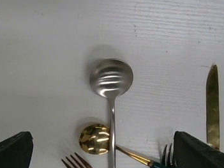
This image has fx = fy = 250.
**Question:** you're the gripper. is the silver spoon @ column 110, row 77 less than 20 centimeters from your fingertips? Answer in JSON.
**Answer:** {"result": true}

